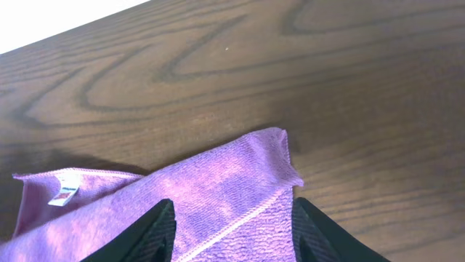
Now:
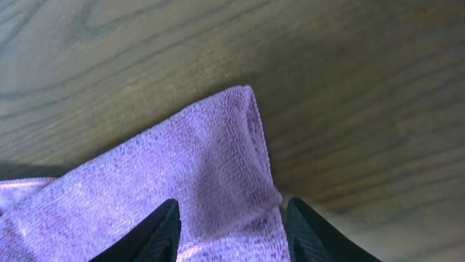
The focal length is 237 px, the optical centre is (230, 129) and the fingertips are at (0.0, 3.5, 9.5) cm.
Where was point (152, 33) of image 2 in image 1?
[221, 88]
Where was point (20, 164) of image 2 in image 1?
[100, 160]
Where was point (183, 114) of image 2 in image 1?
[243, 136]
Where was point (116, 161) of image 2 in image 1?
[196, 163]
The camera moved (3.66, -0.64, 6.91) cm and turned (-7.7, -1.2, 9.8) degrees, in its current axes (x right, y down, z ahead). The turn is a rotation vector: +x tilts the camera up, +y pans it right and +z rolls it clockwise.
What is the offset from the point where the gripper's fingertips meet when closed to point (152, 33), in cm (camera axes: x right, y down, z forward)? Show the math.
Match in image 1: (221, 88)
Lens distortion: small
Corrected for the turn = (221, 88) rotated by (7.7, 1.2, -9.8) degrees = (216, 56)
Shift in x = 216 − 152 = 64 px
Pixels from centre = 216 − 230 = -14 px
Depth = (focal length × move right − pixels from centre × move ahead) / shift = (237 × 3.66 − (-14) × 6.91) / 64 = (867.42 − (-96.74)) / 64 = 964.16 / 64 = 15.1 cm
Right of the camera = (x − centre x) × depth / focal length = (152 − 230) × 15.1 / 237 = -5.0 cm
Down from the camera = (y − centre y) × depth / focal length = (33 − 129) × 15.1 / 237 = -6.1 cm
Offset = (right, down, depth) − fingertips = (-5.0, -6.1, 15.1) − (0.0, 3.5, 9.5) = (-5.0, -9.6, 5.6) cm
Would the fingertips close on that exact spot? no
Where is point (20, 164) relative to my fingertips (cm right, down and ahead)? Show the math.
Match in image 1: (100, 160)
Lens distortion: small
Corrected for the turn = (100, 160) rotated by (7.7, 1.2, -9.8) degrees = (112, 149)
Shift in x = 112 − 20 = 92 px
Pixels from centre = 112 − 230 = -118 px
Depth = (focal length × move right − pixels from centre × move ahead) / shift = (237 × 3.66 − (-118) × 6.91) / 92 = (867.42 − (-815.38)) / 92 = 1682.8 / 92 = 18.3 cm
Right of the camera ≈ -16.4 cm
Down from the camera ≈ 2.7 cm
Offset = (right, down, depth) − fingertips = (-16.4, 2.7, 18.3) − (0.0, 3.5, 9.5) = (-16.4, -0.8, 8.8) cm
Would the fingertips close on that exact spot? no
